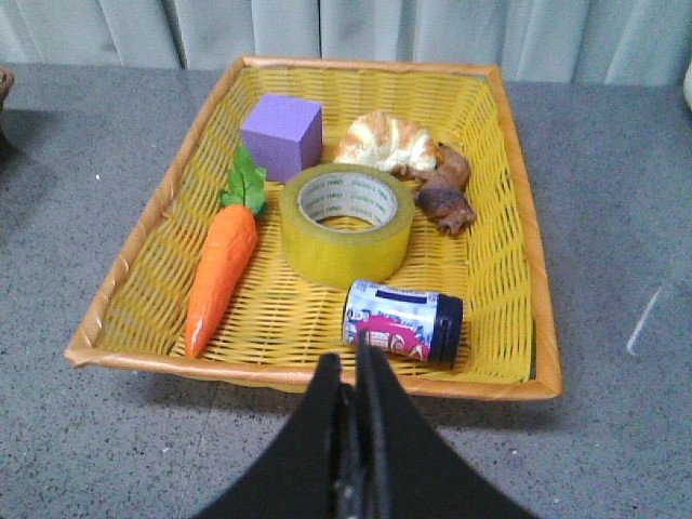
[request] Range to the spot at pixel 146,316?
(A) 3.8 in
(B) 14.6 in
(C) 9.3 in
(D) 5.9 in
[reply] (B) 14.6 in
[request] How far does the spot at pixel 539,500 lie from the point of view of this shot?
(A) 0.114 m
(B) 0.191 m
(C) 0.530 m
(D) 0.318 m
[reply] (D) 0.318 m
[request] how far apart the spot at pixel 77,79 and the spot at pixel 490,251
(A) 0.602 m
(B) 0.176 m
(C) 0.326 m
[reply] (A) 0.602 m
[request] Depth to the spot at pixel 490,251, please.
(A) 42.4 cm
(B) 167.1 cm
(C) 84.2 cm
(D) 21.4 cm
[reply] (A) 42.4 cm
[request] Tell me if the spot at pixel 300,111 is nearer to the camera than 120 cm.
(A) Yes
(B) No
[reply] (A) Yes
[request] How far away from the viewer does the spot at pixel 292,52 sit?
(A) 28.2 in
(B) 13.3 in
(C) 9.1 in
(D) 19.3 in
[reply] (A) 28.2 in
